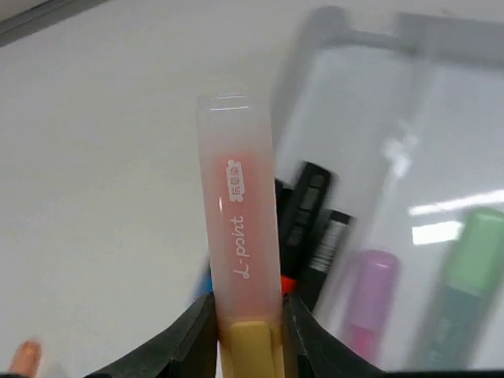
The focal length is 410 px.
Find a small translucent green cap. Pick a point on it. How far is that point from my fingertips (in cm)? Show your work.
Where the fingertips would meet: at (251, 302), depth ≈ 14.9 cm
Small translucent green cap: at (476, 264), depth ≈ 21.1 cm
Ahead = object depth - fingertip depth = 21.1 - 14.9 = 6.2 cm
Right of the fingertips ≈ 11.4 cm
Down from the fingertips ≈ -1.1 cm
Distance = √(ahead² + right² + down²) = √(6.2² + 11.4² + (-1.1)²) = 13.0 cm
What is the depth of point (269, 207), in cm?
13.4
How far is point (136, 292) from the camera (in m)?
0.33
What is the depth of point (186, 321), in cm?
11.2
